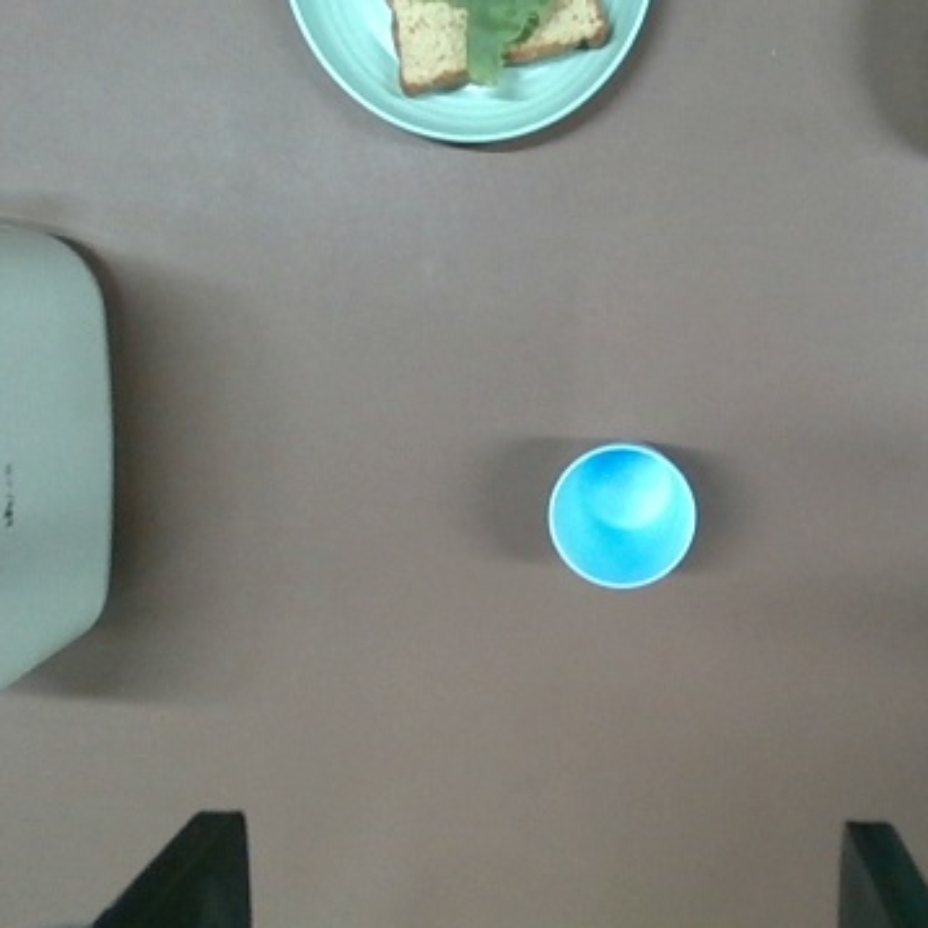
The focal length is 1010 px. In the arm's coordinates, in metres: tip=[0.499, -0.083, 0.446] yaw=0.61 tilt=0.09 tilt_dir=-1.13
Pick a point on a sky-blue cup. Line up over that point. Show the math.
Sky-blue cup: pixel (620, 504)
Spot straight below the gripper: (604, 468)
Gap right in the image ~ 0.010 m
Gap up in the image ~ -0.023 m
Image right, in the arm's axes = (cos(yaw), sin(yaw)) = (cos(0.61), sin(0.61)) = (0.820, 0.573)
Image up, in the arm's axes = (-sin(yaw), cos(yaw)) = (-0.573, 0.820)
Move = gap right * image right + gap up * image up = 0.010 * (0.820, 0.573) + (-0.023) * (-0.573, 0.820) = (0.021, -0.013) m
Target = tip + move = (0.499, -0.083) + (0.021, -0.013) = (0.520, -0.096) m
Length of the move = sqrt(0.021**2 + (-0.013)**2) = 0.025 m
Lined up before moving (within 0.02 m)? 0.025 >= 0.02, so no
